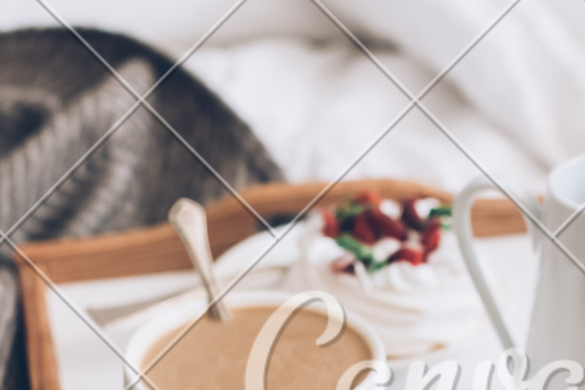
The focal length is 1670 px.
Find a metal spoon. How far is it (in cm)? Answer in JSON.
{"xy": [199, 251], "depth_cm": 75.0}
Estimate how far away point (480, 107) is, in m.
1.01
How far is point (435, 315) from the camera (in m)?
0.79
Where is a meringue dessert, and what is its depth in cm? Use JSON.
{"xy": [392, 270], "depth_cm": 79.7}
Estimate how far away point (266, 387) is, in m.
0.66
